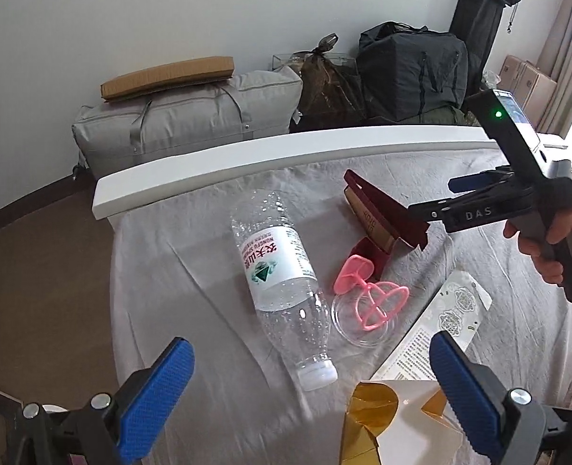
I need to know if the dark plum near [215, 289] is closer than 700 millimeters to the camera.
This image doesn't seem to have a dark plum in it.

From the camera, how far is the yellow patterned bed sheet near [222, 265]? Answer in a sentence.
I can't spot any yellow patterned bed sheet.

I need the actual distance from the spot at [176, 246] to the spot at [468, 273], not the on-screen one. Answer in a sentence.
The Euclidean distance from the spot at [176, 246] to the spot at [468, 273] measures 365 millimeters.

